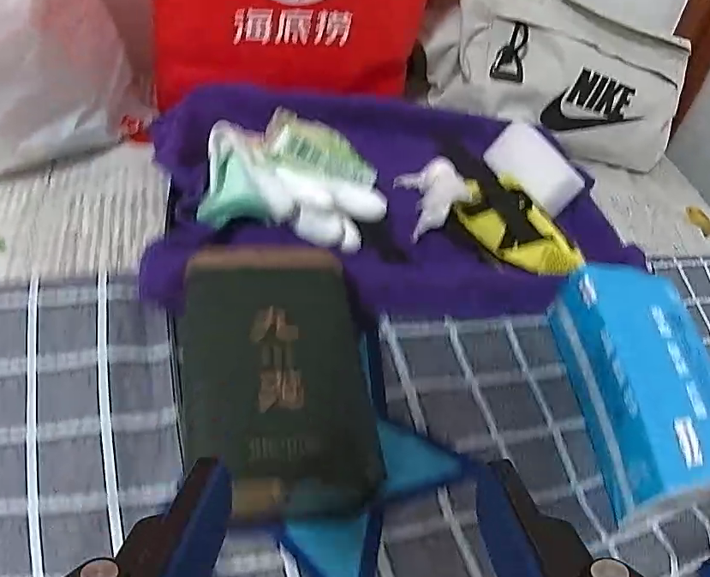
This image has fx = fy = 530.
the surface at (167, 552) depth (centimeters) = 7.8
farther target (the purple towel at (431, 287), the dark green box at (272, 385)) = purple towel
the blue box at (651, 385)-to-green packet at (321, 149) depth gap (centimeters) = 7.5
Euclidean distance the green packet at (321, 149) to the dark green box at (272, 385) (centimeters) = 17.8
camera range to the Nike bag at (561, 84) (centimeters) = 45.9
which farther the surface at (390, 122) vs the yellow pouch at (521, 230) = surface at (390, 122)
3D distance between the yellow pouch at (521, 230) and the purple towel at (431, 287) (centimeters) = 10.0
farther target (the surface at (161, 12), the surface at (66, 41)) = surface at (161, 12)
